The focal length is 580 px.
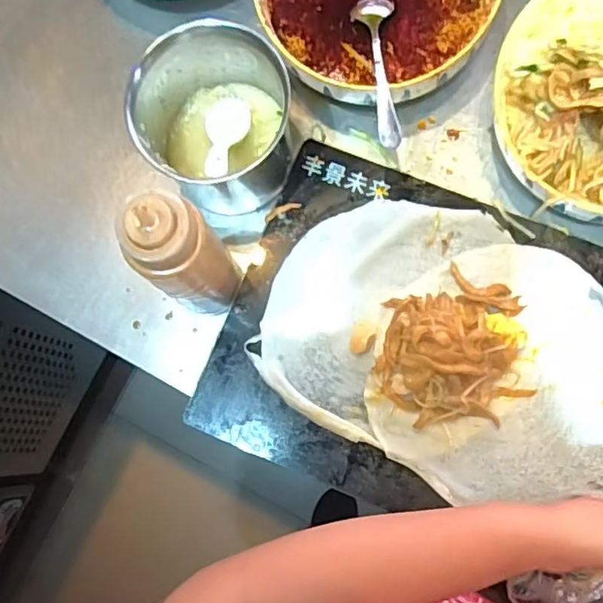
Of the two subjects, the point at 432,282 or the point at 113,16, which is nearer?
the point at 432,282

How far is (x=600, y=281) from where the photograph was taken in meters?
0.519

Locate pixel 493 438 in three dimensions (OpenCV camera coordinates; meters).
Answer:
(0.173, 0.123, 0.495)

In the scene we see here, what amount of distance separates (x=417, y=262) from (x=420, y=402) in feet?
0.440

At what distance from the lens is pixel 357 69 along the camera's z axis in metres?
0.582

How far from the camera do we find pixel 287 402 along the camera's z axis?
534 mm

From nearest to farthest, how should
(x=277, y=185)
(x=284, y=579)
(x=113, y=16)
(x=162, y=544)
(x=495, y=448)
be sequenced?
(x=284, y=579), (x=495, y=448), (x=277, y=185), (x=113, y=16), (x=162, y=544)

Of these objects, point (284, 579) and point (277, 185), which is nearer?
point (284, 579)

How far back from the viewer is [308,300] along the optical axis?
21.69 inches

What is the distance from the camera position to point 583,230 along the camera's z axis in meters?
0.535

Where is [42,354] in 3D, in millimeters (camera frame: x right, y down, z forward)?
(-448, 101, 1053)

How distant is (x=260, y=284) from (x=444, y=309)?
6.86 inches

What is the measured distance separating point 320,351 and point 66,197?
1.015 feet

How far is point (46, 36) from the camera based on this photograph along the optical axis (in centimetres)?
69.9

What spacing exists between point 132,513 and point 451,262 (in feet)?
3.682

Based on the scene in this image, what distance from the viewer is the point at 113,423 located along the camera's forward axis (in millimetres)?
1372

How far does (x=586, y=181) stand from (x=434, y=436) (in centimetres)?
25.3

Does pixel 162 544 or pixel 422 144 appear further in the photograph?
pixel 162 544

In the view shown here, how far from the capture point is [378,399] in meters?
0.519

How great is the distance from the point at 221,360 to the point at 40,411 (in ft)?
2.311

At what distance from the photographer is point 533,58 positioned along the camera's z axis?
0.511 metres

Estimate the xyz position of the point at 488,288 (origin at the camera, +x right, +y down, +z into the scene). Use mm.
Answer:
(171, -8, 523)

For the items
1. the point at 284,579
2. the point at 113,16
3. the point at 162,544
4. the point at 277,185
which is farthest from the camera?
the point at 162,544
